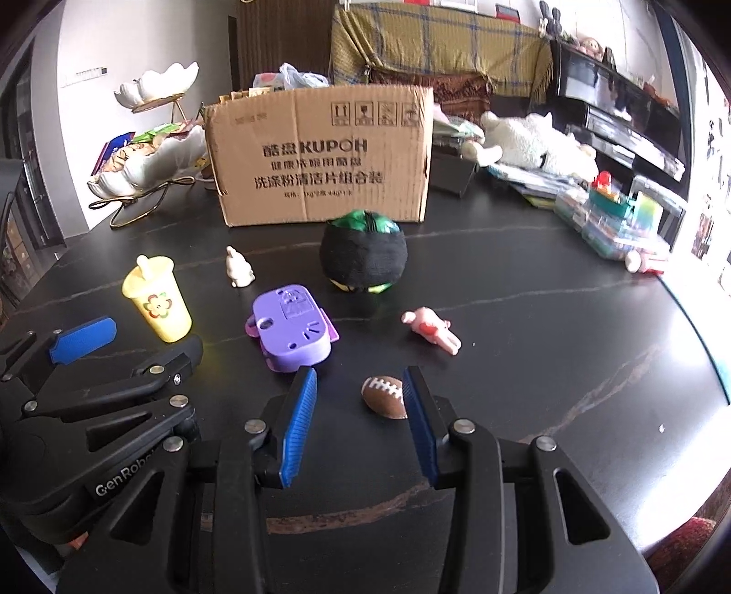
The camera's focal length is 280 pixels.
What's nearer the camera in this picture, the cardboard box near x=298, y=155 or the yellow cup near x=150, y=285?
The yellow cup.

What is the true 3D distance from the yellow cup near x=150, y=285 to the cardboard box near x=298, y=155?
18.5 centimeters.

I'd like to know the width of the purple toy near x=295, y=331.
4.2 centimeters.

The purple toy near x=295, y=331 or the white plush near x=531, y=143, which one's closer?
The purple toy.

